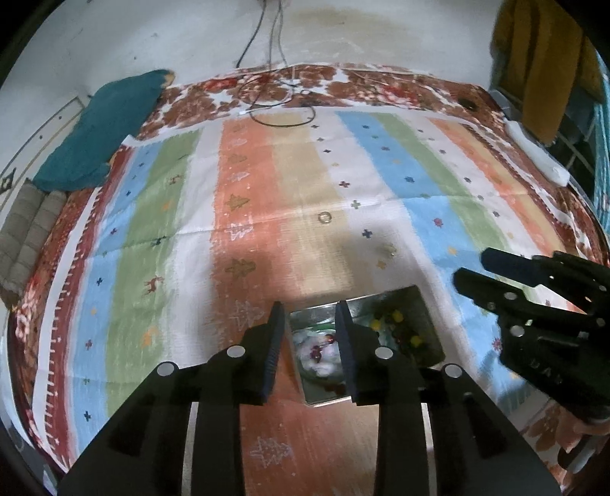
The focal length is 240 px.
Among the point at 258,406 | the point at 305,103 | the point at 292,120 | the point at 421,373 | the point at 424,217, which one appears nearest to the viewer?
the point at 421,373

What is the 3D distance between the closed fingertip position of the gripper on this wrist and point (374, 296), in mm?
117

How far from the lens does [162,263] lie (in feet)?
1.002

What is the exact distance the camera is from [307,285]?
0.299 metres

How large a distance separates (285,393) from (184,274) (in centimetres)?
20.8

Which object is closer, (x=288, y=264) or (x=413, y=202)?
(x=288, y=264)

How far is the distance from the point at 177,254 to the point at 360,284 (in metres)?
0.270

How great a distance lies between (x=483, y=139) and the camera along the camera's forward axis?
625 mm

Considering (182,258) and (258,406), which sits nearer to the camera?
(258,406)

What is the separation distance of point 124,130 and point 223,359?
0.807m

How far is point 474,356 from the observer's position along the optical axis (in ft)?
0.758

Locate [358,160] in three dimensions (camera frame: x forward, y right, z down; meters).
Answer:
(0.457, 0.104, -0.189)

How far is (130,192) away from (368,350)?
0.559 meters

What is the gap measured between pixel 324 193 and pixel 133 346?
383 millimetres

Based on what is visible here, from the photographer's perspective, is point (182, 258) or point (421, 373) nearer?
point (421, 373)

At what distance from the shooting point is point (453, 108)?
718 millimetres

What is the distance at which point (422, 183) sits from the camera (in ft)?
1.393

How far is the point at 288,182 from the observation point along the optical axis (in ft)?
1.348

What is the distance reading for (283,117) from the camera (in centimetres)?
56.4

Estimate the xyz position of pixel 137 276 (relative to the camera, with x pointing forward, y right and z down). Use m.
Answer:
(0.292, -0.267, 0.039)

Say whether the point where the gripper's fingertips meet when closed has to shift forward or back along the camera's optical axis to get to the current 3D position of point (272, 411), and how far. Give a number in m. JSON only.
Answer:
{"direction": "forward", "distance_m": 0.074}

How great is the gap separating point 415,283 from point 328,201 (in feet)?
0.627

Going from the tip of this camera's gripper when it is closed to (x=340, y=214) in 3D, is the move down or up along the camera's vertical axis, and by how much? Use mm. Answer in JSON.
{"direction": "up", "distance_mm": 94}

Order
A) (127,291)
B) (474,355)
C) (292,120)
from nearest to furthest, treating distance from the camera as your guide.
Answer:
(474,355), (127,291), (292,120)

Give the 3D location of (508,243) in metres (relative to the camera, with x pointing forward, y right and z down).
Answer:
(0.349, 0.405, -0.017)

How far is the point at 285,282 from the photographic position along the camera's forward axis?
29.9 cm

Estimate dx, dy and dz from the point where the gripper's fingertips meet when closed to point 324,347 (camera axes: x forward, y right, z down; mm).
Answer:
(118, 18, 74)
